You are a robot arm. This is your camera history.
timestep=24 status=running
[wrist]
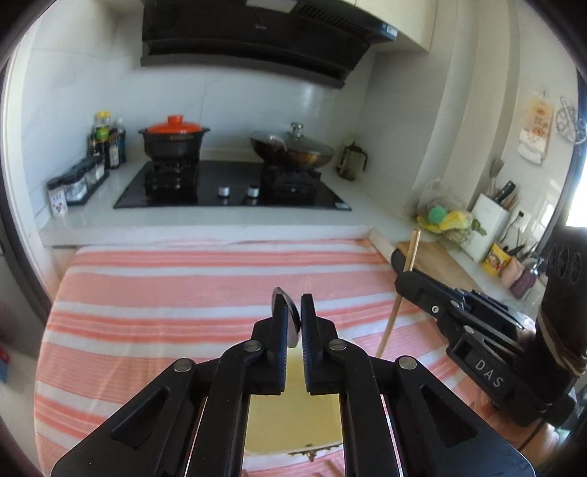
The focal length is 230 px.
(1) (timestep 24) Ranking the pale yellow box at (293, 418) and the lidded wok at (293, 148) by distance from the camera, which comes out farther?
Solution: lidded wok
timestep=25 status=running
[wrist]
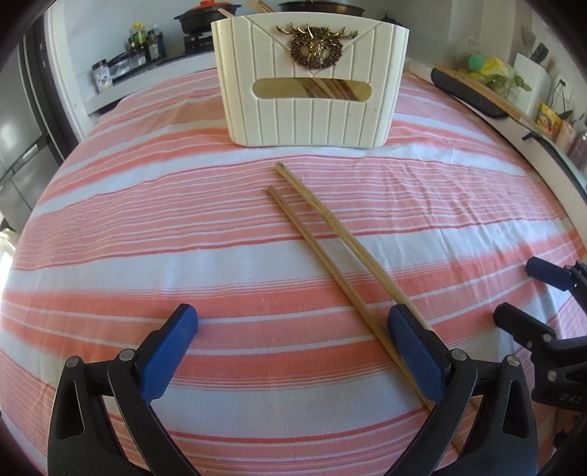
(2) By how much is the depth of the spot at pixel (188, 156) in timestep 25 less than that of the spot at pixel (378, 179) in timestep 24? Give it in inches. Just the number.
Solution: 30.3
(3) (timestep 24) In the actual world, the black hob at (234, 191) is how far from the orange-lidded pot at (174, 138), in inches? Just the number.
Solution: 10.3
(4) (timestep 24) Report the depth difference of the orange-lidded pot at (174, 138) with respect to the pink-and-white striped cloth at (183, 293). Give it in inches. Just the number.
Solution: 6.2
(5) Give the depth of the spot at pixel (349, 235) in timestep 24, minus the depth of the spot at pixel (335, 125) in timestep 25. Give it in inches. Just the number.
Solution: 20.1
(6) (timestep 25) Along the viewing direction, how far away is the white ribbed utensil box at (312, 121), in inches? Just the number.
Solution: 6.9
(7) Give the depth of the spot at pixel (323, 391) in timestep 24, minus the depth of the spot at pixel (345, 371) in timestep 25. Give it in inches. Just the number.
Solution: -1.0
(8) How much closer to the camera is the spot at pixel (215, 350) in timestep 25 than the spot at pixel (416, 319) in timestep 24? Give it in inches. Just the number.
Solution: 14.6
